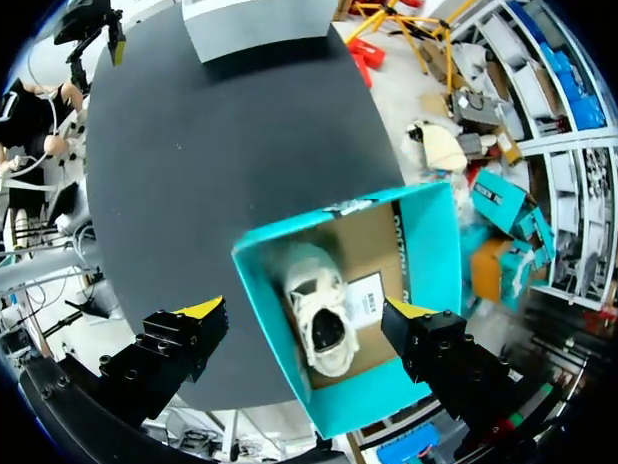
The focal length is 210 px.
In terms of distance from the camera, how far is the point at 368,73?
103.5 centimetres

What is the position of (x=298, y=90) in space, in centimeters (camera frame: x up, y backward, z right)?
(27.3, -34.2, -1.9)

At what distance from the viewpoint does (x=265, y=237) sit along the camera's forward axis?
0.672ft

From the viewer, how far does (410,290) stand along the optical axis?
379 mm

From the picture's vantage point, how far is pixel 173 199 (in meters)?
0.325

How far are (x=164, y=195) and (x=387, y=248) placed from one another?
0.439 metres

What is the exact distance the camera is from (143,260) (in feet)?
1.058

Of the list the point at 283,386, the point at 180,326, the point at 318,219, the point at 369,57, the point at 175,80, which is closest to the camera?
the point at 180,326

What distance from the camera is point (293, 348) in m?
0.319

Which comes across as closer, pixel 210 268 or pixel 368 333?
pixel 210 268

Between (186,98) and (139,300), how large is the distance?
431 millimetres

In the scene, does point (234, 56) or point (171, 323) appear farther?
point (234, 56)

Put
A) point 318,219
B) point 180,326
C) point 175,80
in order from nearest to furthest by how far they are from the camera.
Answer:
point 180,326
point 318,219
point 175,80

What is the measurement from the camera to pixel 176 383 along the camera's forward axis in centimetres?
5.3

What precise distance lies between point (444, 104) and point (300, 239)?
1.576 m

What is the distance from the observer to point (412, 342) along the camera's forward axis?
3.07 inches

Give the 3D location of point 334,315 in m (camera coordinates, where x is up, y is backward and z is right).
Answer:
(-0.136, -0.325, 0.042)

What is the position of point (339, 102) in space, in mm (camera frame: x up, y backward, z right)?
(254, -357, 61)

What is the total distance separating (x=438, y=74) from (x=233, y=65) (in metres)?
1.824

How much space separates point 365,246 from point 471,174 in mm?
1365

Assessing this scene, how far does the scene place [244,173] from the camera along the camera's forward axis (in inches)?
13.50

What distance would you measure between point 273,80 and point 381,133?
0.791 ft

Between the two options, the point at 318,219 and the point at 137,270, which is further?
the point at 137,270
